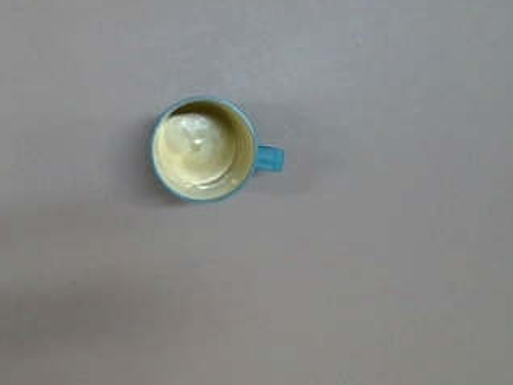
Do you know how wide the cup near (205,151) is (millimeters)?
92
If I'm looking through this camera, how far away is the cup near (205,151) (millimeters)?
573
